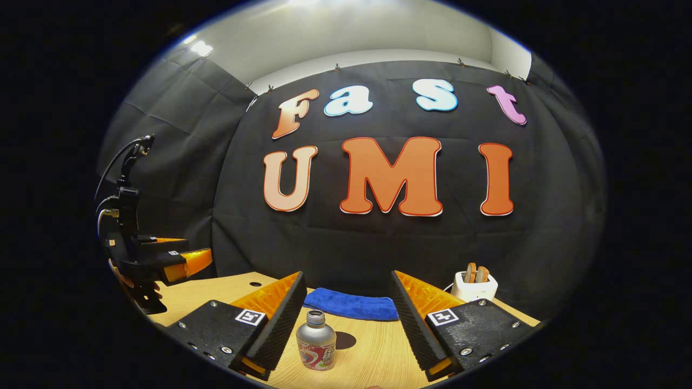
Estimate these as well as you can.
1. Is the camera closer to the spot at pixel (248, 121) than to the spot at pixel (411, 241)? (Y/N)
N.
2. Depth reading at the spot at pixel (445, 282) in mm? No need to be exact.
Roughly 479 mm.
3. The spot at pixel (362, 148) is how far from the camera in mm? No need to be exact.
Roughly 606 mm.
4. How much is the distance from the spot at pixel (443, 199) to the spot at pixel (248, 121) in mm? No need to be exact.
Roughly 1182 mm.
